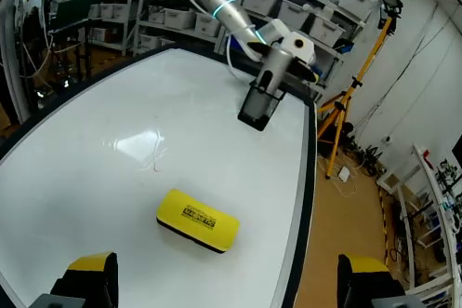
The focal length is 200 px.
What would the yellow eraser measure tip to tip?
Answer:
Approximately 10.9 centimeters
